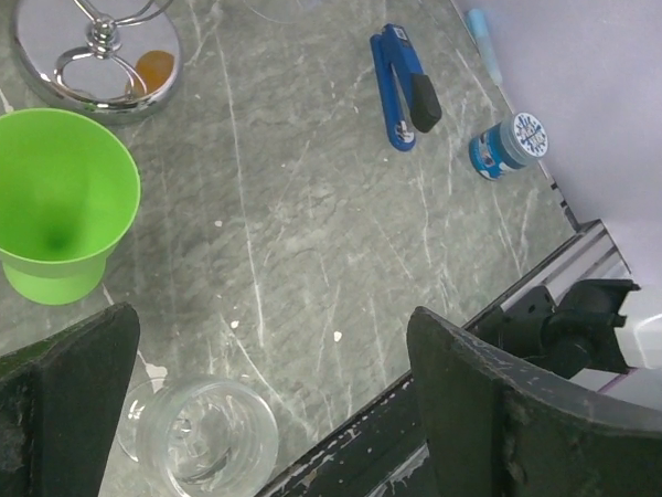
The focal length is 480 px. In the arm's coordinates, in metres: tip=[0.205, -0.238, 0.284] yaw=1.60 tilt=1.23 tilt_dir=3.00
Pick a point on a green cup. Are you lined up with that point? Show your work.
Green cup: at (46, 176)
Where the gripper would land if lowered vertically: (138, 367)
Error right in the image ≈ -0.081 m
Error up in the image ≈ 0.101 m
Image right, in the arm's axes = (cos(yaw), sin(yaw)) = (cos(1.60), sin(1.60)) = (-0.029, 1.000)
Image up, in the arm's axes = (-sin(yaw), cos(yaw)) = (-1.000, -0.029)
Move = error right · image right + error up · image up = -0.081 · (-0.029, 1.000) + 0.101 · (-1.000, -0.029) = (-0.099, -0.084) m
Goal = tip + move = (0.205, -0.238) + (-0.099, -0.084) = (0.106, -0.322) m
Length of the move = √((-0.099)² + (-0.084)²) = 0.130 m
Lined up (within 0.02 m)? 0.130 ≥ 0.02, so no
